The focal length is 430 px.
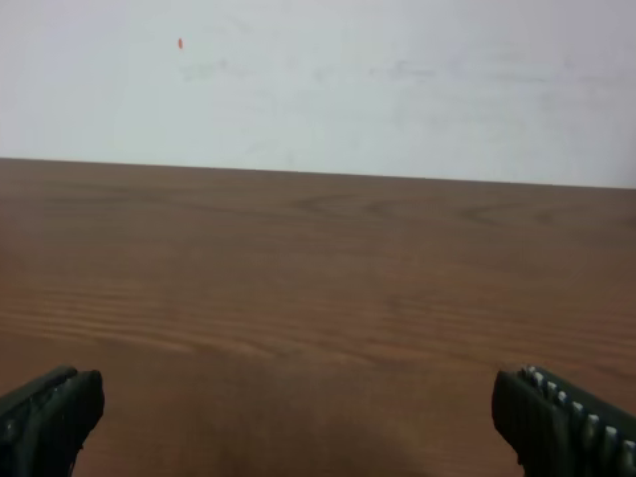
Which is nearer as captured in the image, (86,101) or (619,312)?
(619,312)

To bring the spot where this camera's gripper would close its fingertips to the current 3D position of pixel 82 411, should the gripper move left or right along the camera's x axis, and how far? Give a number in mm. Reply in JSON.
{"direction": "left", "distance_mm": 46}

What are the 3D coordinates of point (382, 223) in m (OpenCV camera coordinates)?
(0.074, -0.018, 0.509)

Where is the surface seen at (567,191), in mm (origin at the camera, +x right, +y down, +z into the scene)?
(344, -65, 604)

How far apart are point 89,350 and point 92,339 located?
0.01 metres

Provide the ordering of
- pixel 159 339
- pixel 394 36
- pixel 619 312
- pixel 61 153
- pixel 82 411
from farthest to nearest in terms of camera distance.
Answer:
pixel 61 153 > pixel 394 36 > pixel 619 312 > pixel 159 339 > pixel 82 411

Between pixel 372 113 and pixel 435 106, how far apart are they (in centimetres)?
8.2

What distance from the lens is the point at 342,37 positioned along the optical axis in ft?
1.76

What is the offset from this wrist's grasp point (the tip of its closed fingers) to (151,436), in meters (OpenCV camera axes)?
(-0.100, 0.091, 0.171)

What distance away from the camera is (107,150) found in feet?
2.05

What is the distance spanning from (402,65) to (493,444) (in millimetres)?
445

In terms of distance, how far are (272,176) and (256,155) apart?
42 millimetres

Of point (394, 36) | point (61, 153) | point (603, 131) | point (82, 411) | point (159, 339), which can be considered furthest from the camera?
point (61, 153)

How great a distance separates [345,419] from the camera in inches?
11.18

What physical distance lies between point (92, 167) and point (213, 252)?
0.30 metres

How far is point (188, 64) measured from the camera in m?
0.56

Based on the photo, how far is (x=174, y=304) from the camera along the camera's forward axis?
0.37 meters

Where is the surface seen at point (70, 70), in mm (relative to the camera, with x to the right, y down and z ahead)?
(-336, -228, 568)

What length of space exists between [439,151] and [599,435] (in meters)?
0.57

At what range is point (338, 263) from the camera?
1.430ft

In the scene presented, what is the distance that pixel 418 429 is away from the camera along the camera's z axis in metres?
0.28

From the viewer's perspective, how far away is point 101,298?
0.38m

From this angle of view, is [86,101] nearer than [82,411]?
No

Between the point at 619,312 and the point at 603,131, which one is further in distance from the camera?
the point at 603,131

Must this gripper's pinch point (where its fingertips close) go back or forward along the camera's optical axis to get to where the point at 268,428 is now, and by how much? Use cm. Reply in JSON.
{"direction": "forward", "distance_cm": 18.0}

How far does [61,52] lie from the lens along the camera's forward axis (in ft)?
1.82

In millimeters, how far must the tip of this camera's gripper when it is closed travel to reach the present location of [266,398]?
216
